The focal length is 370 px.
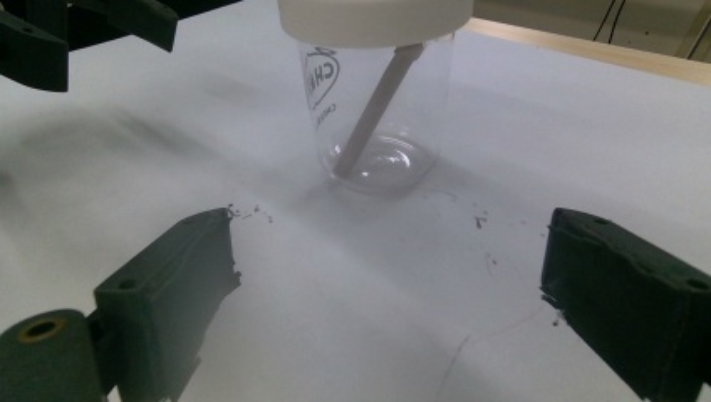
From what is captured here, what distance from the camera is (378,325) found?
14.7 centimetres

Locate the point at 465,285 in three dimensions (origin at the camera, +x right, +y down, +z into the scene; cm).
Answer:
(4.8, 3.7, 15.8)

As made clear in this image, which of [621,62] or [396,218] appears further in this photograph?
[621,62]

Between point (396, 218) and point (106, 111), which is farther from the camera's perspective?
point (106, 111)

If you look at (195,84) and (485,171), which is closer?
(485,171)

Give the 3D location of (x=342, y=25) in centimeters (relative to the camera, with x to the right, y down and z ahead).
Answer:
(-0.4, -6.2, 12.9)

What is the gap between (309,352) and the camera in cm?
14.0

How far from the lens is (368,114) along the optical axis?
0.169 metres

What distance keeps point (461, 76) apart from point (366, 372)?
0.829 ft

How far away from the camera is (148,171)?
0.231 m

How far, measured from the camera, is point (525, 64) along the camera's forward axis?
31.3cm

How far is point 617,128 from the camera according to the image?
0.778 feet

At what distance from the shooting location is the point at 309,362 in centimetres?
13.7

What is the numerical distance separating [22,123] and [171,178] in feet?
0.560

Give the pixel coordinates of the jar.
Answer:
(378, 108)

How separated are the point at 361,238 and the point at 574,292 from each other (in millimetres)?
109

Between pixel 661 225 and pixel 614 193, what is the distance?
1.02 inches

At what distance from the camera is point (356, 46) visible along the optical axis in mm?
133
